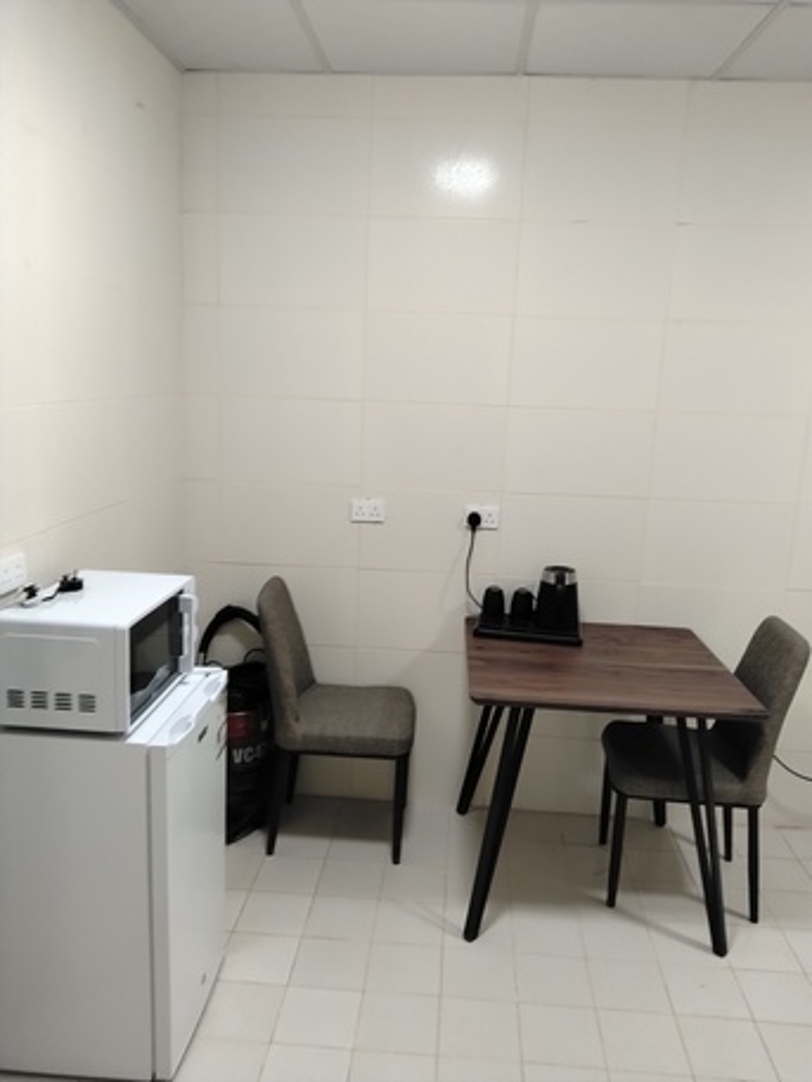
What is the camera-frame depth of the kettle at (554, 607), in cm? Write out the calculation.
Opposite edges: (557, 565), (557, 637)
Physical span parallel to the image plane: about 24.1 cm
Span in pixels = 637 - 565 = 72 px
Focal length: about 840 px
Depth = focal length * physical span / span in pixels = 840 * 24.1 / 72 = 281.2 cm
